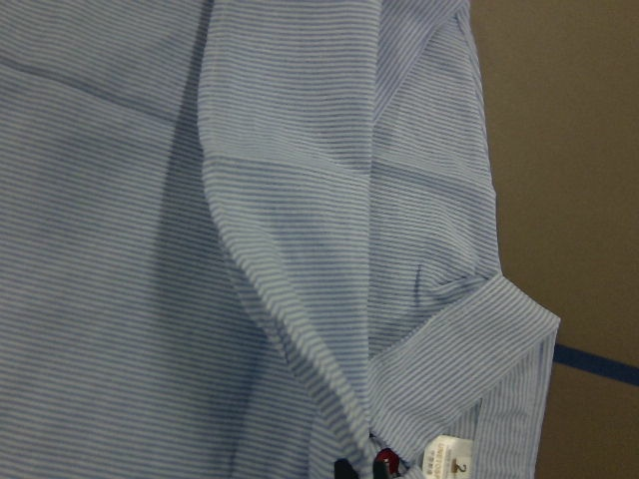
What's the depth of the point at (344,54) in this frame?
roughly 8.5 in
Roughly how far is the point at (218,65) from the point at (34,215) in the actual scene?
roughly 4.1 in
Compute the depth difference, the point at (387,343) minus the point at (34,215).
roughly 1.2 in
Based on this photo, what's the distance between the point at (322,216) and the point at (429,222)?
roughly 2.7 in
